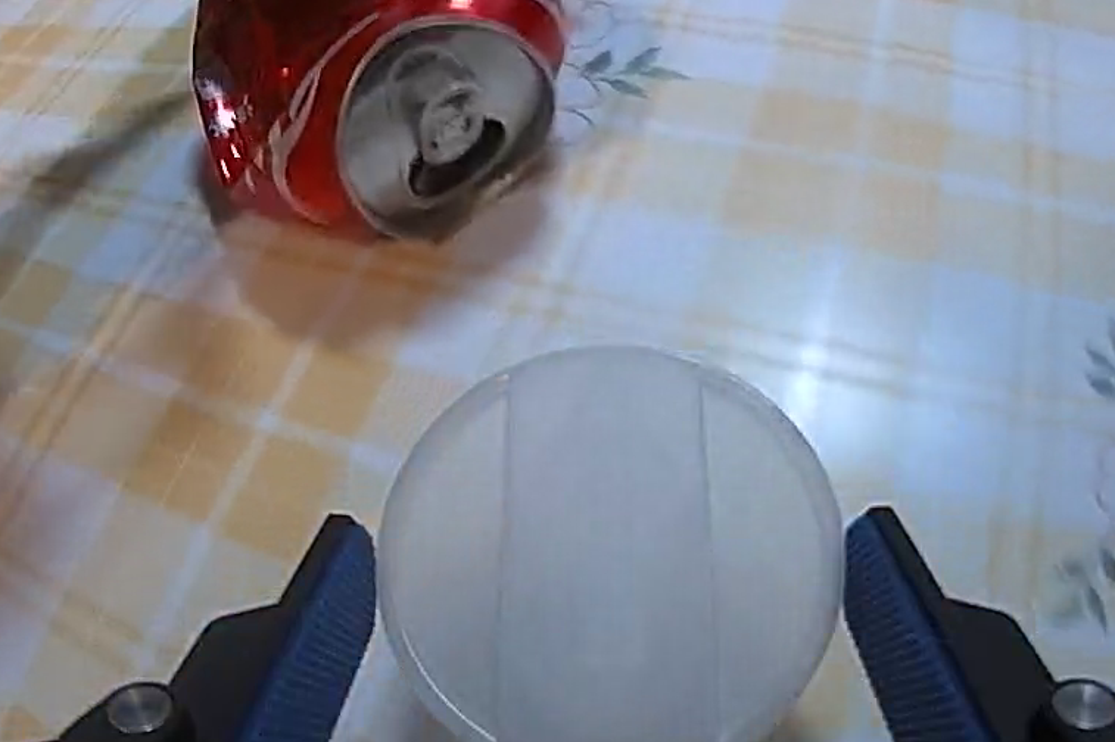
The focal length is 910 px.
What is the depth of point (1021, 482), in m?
0.159
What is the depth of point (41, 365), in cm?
19.9
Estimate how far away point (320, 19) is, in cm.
21.4
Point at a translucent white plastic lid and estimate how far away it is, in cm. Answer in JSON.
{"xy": [607, 569], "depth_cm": 11.6}
